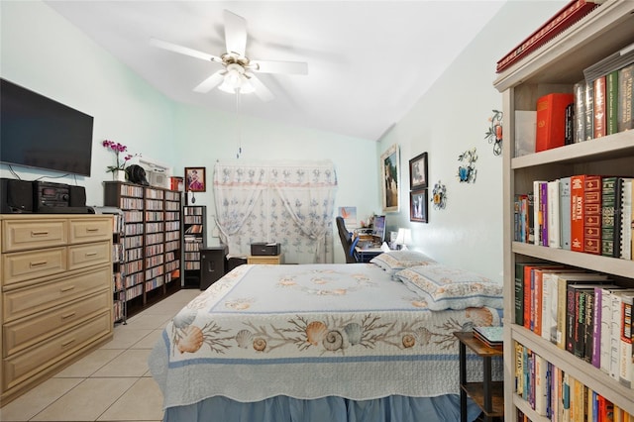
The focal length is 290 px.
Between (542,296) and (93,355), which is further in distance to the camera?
(93,355)

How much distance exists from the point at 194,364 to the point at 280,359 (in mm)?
436

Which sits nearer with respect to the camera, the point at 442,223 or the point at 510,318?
the point at 510,318

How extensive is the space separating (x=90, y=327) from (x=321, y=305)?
218cm

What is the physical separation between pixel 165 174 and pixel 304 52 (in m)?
3.12

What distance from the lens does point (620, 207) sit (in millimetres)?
759

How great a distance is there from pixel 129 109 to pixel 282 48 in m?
2.34

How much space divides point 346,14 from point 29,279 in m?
2.88

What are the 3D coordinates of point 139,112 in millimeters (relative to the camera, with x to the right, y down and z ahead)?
(-2405, -1333, 3883)

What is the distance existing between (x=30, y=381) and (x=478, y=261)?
3.21m

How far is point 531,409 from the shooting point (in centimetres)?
104

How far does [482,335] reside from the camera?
137 centimetres

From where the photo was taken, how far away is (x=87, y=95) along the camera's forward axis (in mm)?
3021

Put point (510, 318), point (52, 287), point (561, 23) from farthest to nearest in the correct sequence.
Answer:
1. point (52, 287)
2. point (510, 318)
3. point (561, 23)

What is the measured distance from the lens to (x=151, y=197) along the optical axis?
3902 millimetres

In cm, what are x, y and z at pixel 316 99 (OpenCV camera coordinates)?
(-1, -143, 369)

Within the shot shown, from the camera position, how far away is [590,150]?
80 centimetres

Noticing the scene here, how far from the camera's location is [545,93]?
1119mm

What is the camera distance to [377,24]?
2.10 meters

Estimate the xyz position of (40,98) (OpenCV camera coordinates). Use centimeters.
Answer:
(-233, -95, 241)

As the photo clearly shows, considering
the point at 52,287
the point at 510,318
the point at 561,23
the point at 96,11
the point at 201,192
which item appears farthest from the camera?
the point at 201,192

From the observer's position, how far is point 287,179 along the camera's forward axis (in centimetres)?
488
